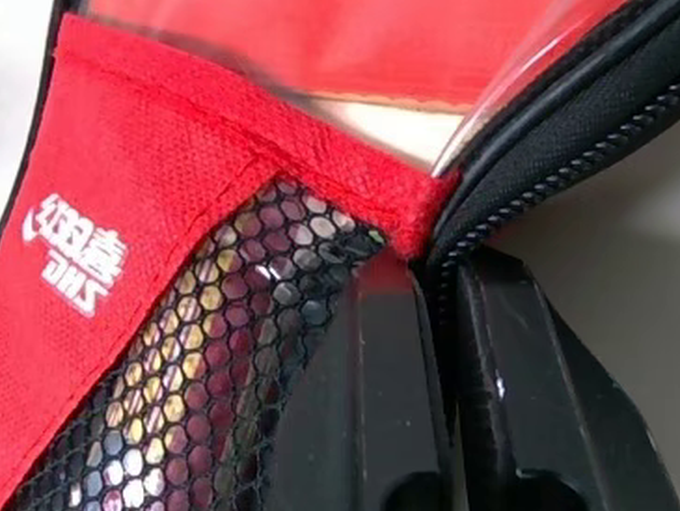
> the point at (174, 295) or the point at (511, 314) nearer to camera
the point at (511, 314)
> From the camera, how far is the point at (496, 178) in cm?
about 7.9 cm
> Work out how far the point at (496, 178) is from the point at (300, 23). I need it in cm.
about 5.3 cm
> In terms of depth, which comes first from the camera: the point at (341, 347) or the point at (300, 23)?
the point at (341, 347)
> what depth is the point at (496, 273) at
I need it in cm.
about 8.1 cm
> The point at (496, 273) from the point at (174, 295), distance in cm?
about 5.4 cm
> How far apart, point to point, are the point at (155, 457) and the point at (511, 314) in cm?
about 6.3 cm
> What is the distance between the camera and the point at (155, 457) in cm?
about 11.2 cm
